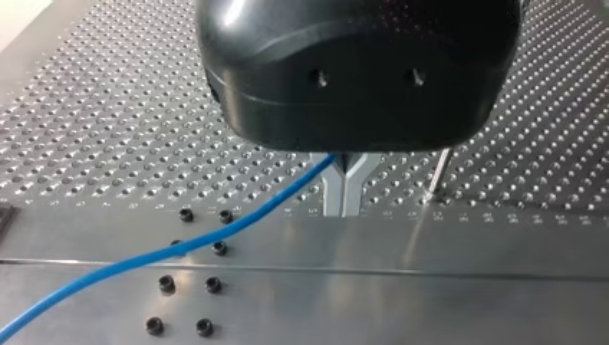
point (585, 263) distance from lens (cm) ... 32
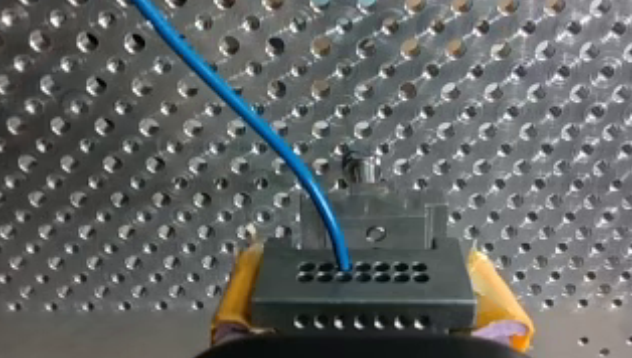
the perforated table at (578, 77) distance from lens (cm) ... 27
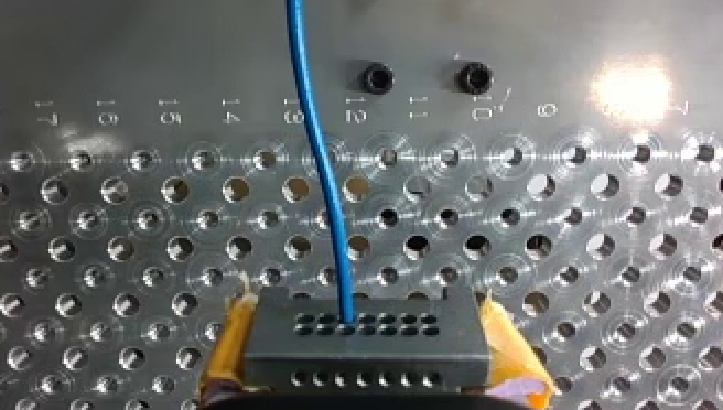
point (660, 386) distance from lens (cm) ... 23
